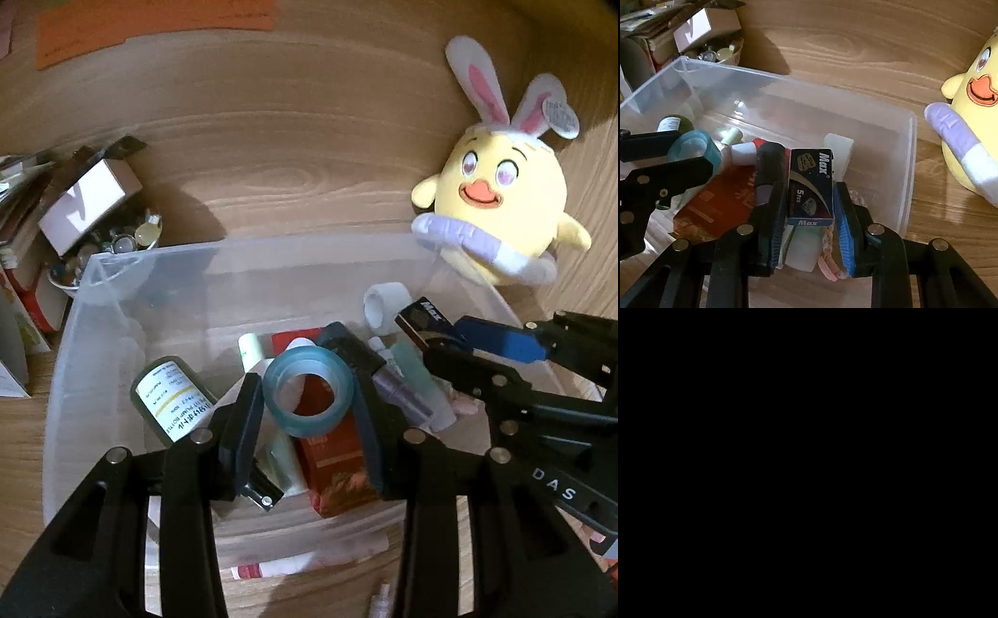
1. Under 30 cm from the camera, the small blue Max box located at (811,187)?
Yes
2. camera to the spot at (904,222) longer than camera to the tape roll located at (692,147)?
No
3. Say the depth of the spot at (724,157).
About 17.4 cm
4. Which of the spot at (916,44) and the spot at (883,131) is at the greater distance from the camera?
The spot at (916,44)
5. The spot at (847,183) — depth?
About 19.8 cm
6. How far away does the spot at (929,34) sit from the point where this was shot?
About 20.1 cm
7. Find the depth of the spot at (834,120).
About 18.7 cm
